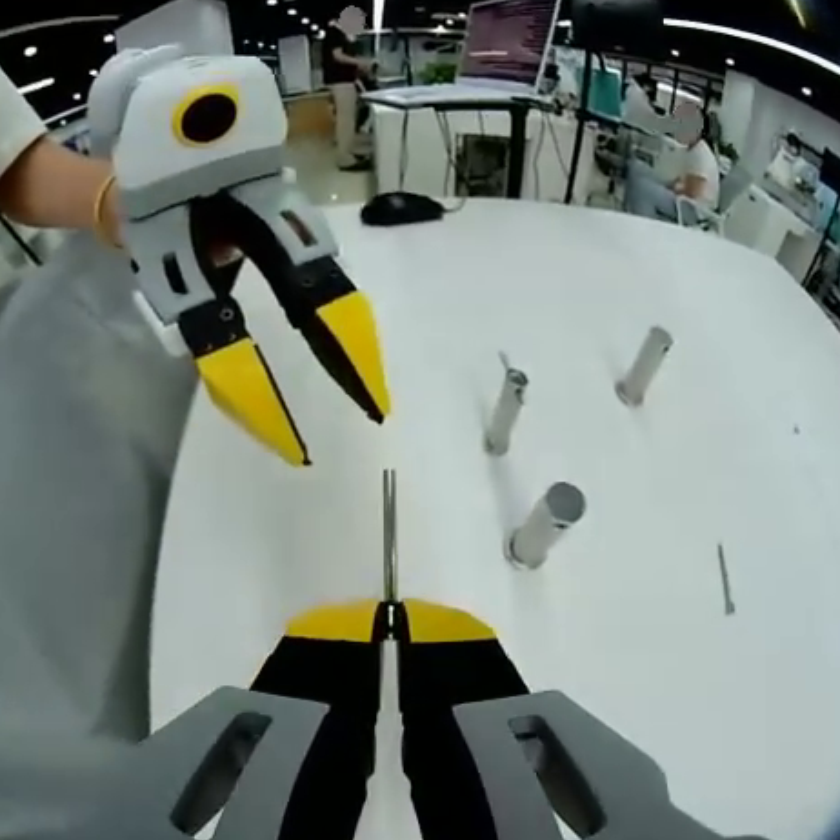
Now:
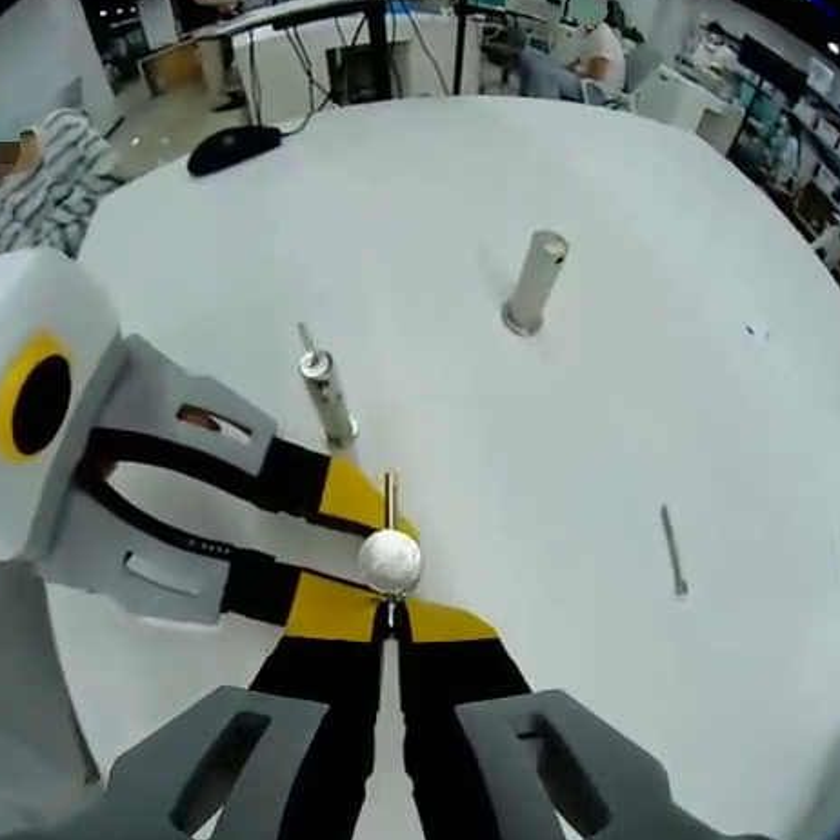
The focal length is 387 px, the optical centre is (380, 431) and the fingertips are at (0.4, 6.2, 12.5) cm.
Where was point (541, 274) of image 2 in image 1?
[651, 358]
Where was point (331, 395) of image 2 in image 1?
[520, 402]
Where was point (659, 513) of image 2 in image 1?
[715, 549]
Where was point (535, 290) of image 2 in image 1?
[644, 370]
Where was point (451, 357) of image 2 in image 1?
[578, 411]
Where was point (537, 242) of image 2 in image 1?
[652, 334]
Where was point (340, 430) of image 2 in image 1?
[504, 438]
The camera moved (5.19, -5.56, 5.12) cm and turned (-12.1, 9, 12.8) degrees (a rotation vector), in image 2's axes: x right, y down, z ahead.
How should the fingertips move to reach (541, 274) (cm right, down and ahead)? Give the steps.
In image 1: (651, 358)
Lens distortion: too large to triangulate
Depth by eye ≈ 17.3 cm
Right of the camera ≈ 8.2 cm
Down from the camera ≈ -8.0 cm
From the fingertips = (right, down, depth) - fingertips = (8.2, -8.0, 17.3) - (0.4, 6.2, 12.5) = (7.8, -14.2, 4.8) cm
If I closed now, would that point be between the fingertips? no
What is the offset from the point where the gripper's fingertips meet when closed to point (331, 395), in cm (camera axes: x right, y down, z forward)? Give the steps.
In image 1: (520, 402)
Lens distortion: too large to triangulate
Depth by eye ≈ 14.8 cm
Right of the camera = (x - centre x) * depth / focal length = (331 - 380) * 14.8 / 387 = -1.9 cm
Down from the camera = (y - centre y) * depth / focal length = (395 - 431) * 14.8 / 387 = -1.4 cm
From the fingertips = (right, down, depth) - fingertips = (-1.9, -1.4, 14.8) - (0.4, 6.2, 12.5) = (-2.3, -7.6, 2.3) cm
If I closed now, would that point be between the fingertips? no
